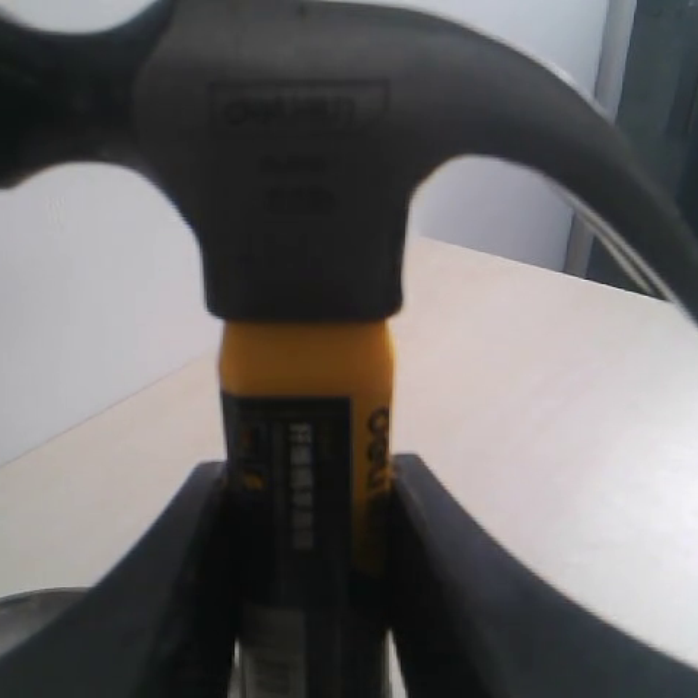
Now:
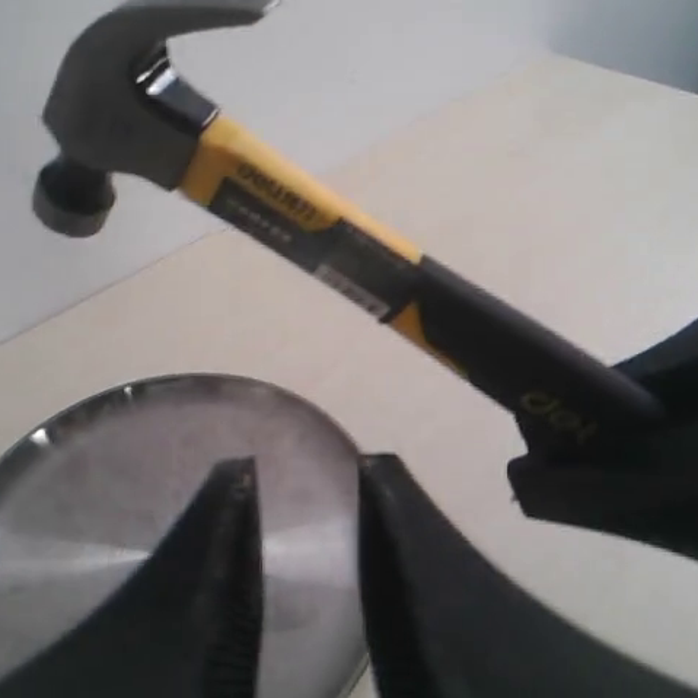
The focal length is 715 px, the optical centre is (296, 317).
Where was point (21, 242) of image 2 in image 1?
out of view
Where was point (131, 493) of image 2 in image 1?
out of view
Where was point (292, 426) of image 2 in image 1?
hidden
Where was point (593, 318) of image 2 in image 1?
[491, 497]
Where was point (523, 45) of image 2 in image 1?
hidden
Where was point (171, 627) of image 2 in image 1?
on the gripper
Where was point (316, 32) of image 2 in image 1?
hidden
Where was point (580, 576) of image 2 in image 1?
out of view
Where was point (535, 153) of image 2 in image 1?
[418, 331]
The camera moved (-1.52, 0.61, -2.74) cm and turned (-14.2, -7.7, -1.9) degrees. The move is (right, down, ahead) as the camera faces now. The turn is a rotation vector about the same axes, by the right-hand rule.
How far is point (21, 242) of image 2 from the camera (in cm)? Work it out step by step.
Same point in image 1: out of view, so can't triangulate
Depth ≈ 53.5 cm
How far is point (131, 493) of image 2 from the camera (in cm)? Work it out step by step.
Same point in image 1: out of view, so can't triangulate
Depth ≈ 45.5 cm
